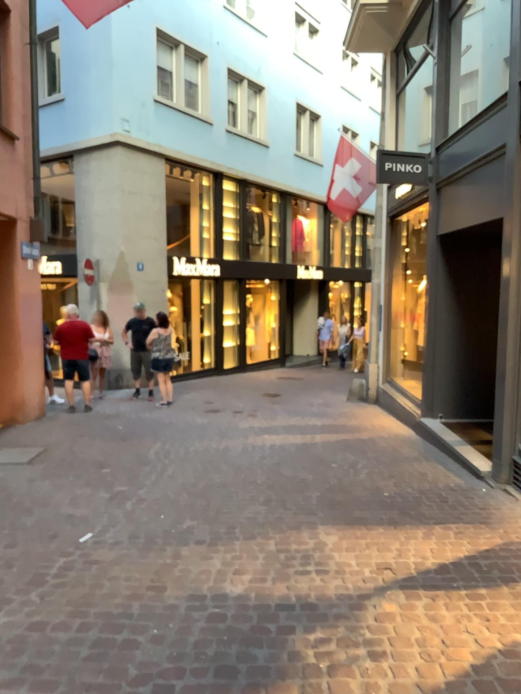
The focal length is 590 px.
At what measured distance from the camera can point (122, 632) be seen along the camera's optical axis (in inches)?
101

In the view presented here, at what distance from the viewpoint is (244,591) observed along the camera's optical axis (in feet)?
9.75

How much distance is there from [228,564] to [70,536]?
1.10m

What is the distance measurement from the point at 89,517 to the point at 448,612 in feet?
8.16

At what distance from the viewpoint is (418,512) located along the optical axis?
422 centimetres

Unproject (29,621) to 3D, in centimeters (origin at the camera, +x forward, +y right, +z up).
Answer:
(265, -103, -127)

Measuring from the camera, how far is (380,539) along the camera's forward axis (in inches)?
145

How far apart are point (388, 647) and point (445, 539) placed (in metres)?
1.41

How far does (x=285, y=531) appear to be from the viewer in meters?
3.87

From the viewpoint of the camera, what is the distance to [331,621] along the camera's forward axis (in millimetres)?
2643

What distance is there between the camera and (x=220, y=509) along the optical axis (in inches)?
171

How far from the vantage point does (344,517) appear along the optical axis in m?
4.13

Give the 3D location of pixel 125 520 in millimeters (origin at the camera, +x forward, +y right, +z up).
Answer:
(4074, -934, -1258)

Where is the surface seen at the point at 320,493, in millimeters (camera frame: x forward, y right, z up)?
(4762, 493, -1250)

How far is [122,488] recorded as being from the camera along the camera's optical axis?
4883 millimetres
